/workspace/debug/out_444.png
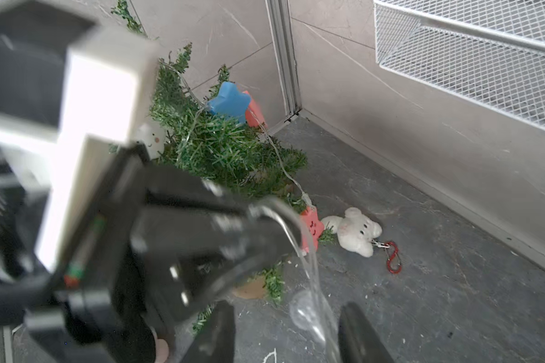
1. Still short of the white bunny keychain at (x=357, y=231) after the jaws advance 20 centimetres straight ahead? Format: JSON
{"result": true}
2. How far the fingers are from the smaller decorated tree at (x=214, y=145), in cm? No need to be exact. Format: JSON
{"result_cm": 25}
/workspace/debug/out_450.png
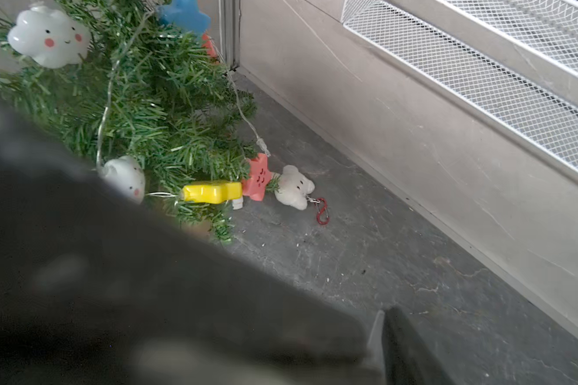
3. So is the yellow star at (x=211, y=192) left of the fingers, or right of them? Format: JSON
{"result": "left"}
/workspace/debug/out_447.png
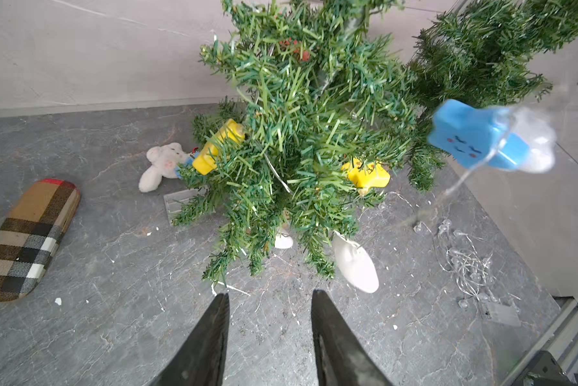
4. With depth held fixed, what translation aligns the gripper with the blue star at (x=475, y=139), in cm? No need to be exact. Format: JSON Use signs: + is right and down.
{"right_cm": 14, "down_cm": -5}
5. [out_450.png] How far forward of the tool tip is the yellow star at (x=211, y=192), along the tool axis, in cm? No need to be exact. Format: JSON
{"result_cm": 18}
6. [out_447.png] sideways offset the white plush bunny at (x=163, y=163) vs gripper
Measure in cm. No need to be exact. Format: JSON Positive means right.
{"right_cm": -19}
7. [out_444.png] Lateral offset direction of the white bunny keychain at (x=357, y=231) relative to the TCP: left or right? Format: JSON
{"result": "right"}
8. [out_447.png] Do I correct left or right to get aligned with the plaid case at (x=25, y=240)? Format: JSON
{"result": "left"}
